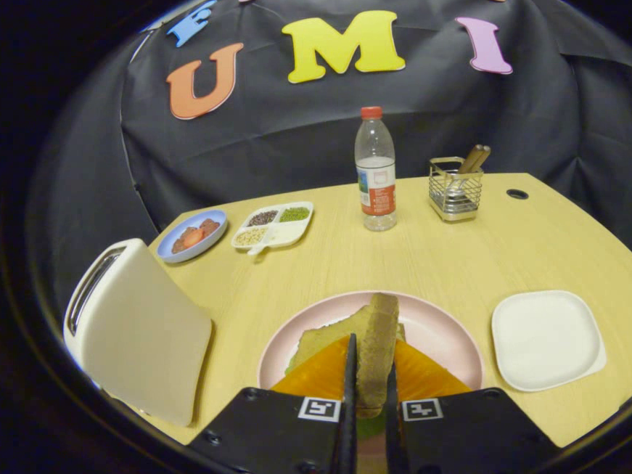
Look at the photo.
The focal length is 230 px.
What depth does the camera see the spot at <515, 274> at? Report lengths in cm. Estimated at 22.9cm.
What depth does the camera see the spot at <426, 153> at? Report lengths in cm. Estimated at 64.1cm.
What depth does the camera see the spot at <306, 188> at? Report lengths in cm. Estimated at 75.7cm.
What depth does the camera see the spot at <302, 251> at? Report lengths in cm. Estimated at 39.5cm.
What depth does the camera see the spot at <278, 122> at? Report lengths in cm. Estimated at 64.0cm.
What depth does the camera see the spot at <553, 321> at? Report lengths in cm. Estimated at 14.1cm.
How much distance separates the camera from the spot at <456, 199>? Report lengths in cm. Its depth is about 34.9cm.
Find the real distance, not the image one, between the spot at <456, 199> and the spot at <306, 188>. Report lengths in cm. Approximately 50.2cm.
